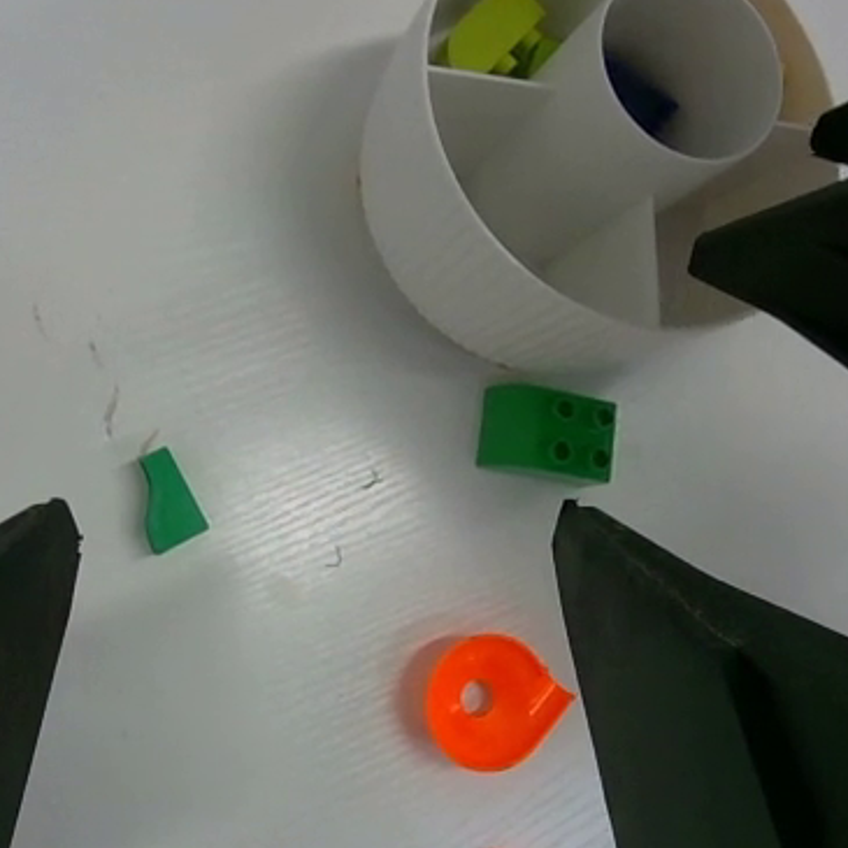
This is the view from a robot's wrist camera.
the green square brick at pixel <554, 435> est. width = 3.3 cm
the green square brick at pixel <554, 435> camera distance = 34.1 cm
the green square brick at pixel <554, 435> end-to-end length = 5.0 cm
